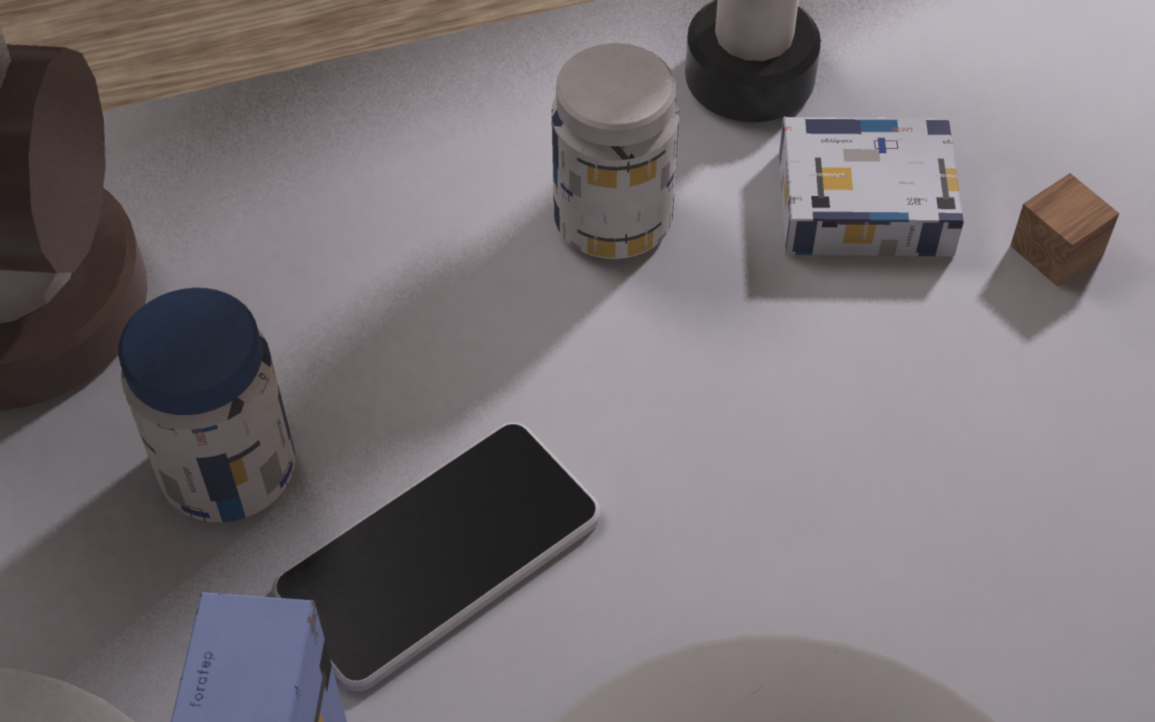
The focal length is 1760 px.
**depth check: the phone @ column 439, row 552 beyond the spot at column 739, row 48? (yes/no)**
no

**For this image, determine the depth of the box @ column 869, row 187. Report lengths in mm.**
887 mm

**What's the distance between the jar @ column 614, row 150 and the spot at column 760, row 605 in mm?**
222 mm

